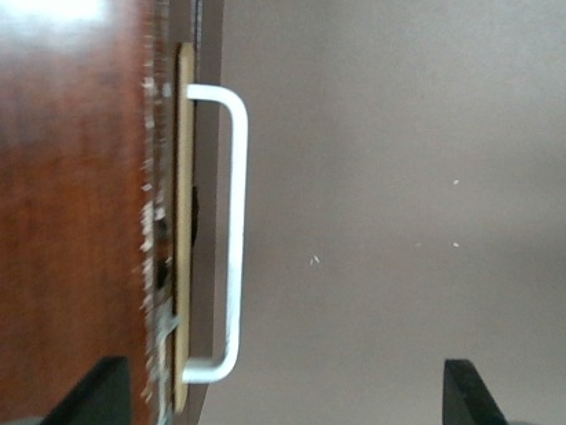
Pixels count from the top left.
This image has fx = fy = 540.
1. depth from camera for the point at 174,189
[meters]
0.269 meters.
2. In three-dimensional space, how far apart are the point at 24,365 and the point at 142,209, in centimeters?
9.2 centimeters.
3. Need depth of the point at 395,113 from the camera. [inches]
16.9 inches.
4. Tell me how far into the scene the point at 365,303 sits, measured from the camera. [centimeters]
47.1 centimeters.
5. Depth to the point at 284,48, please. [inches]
16.5 inches.
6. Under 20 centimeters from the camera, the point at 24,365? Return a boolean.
False
